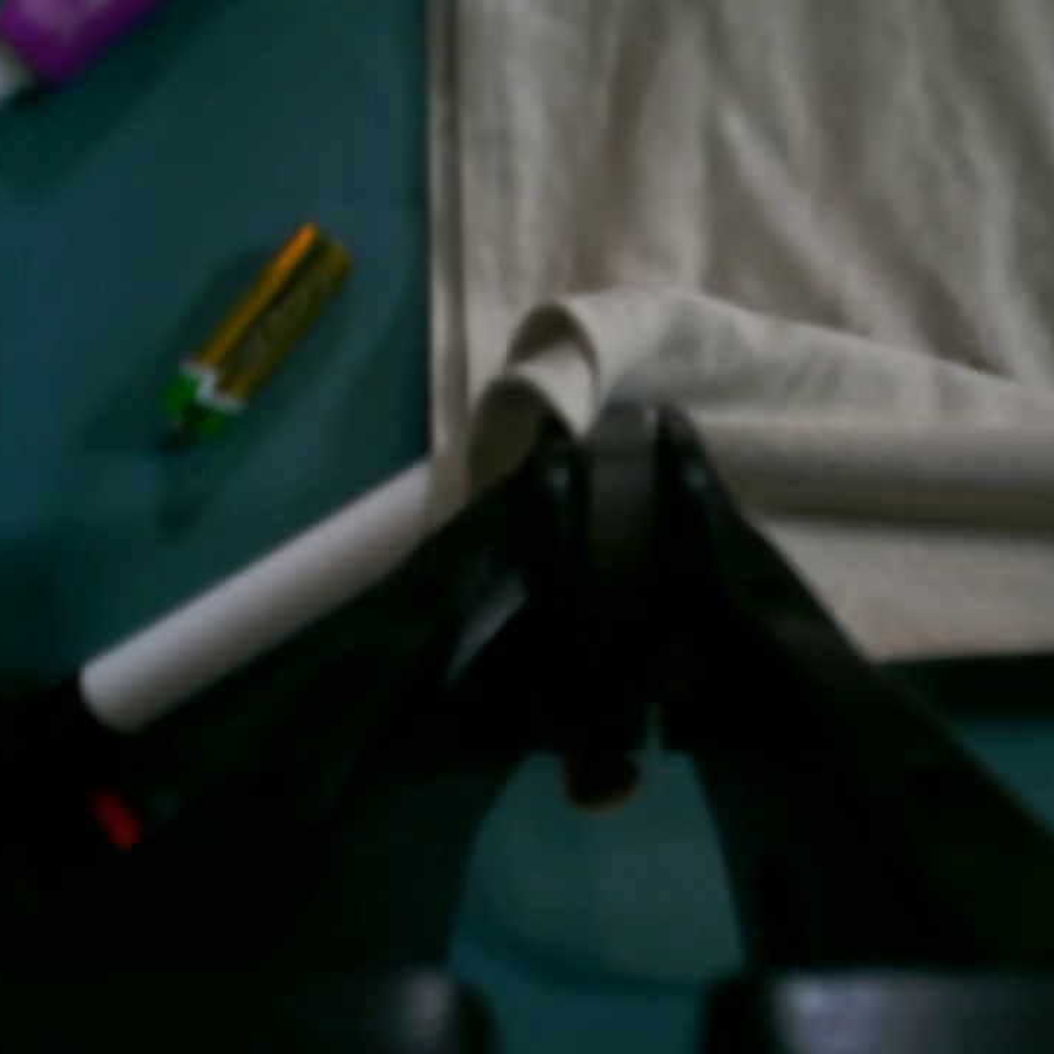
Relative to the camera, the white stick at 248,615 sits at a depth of 16 cm.
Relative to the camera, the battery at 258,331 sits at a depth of 17 cm.
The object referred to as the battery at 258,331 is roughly 5 cm long.
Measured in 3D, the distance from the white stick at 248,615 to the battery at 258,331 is 6 cm.
